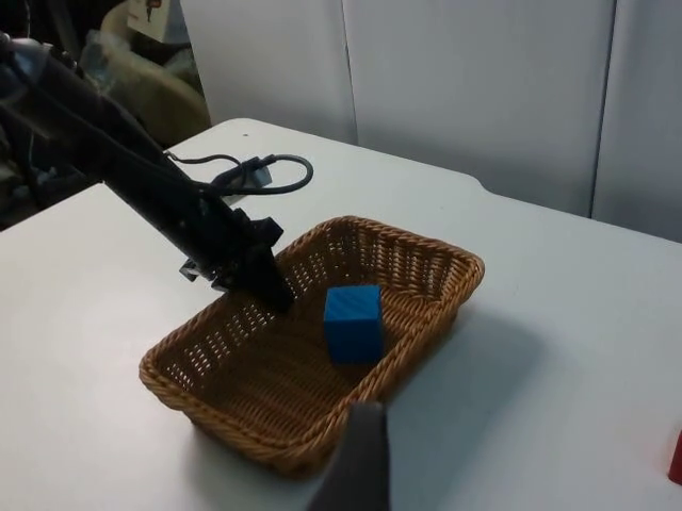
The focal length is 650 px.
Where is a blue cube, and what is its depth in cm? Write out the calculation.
Pixel: (352, 320)
Opposite edges: (351, 285), (355, 363)
Span in pixels = √((355 - 351)² + (363 - 285)²) = 78 px
Physical span ≈ 7.3 cm
Distance = focal length × physical span / span in pixels = 650 × 7.3 / 78 = 60.8 cm
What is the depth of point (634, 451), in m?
0.510
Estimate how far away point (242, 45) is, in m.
1.170
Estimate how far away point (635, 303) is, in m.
0.653
